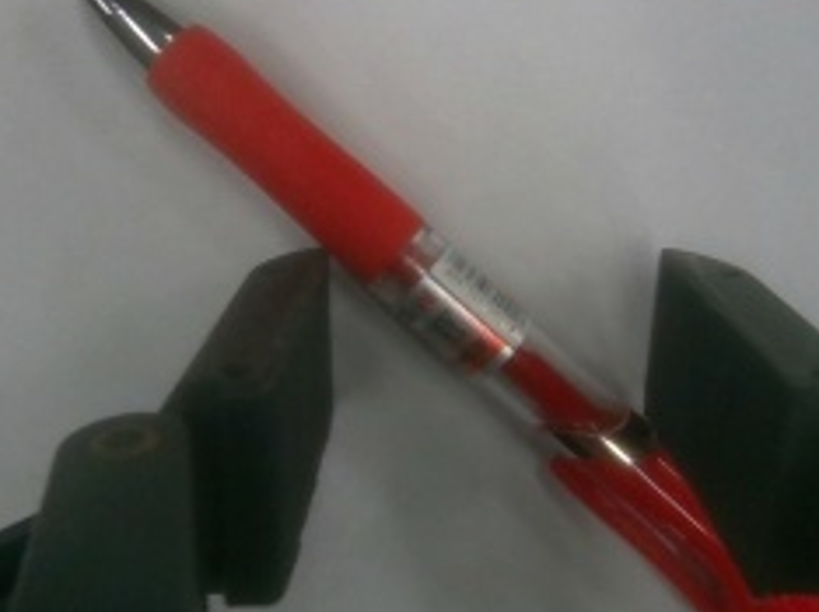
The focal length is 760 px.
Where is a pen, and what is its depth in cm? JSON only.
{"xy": [411, 267], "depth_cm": 10.1}
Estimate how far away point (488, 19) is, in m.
0.108
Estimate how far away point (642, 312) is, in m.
0.113
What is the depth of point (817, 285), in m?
0.114
